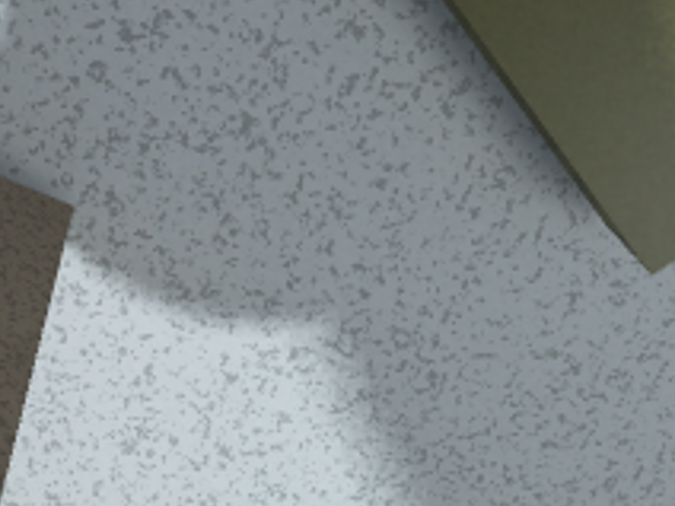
The distance from the camera to the point at (670,230) is 15.4 cm.
Of the pair the point at (11,307) and the point at (211,466), the one farther out is the point at (211,466).
The camera sees the point at (326,494) at a depth of 19.2 cm.
The point at (11,307) lies at a distance from the point at (326,494) of about 9.0 cm.
The point at (211,466) and the point at (670,230) are 9.1 cm apart.
